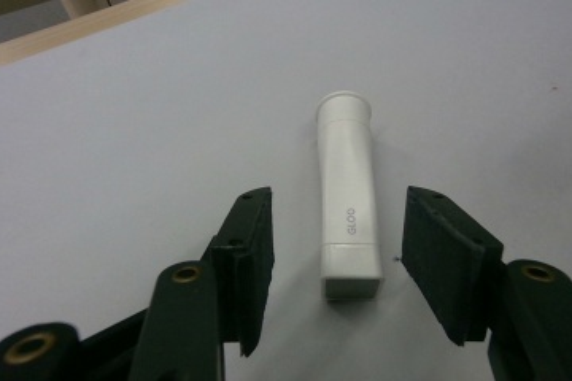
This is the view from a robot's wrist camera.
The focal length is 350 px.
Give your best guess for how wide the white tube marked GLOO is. 2.0 centimetres
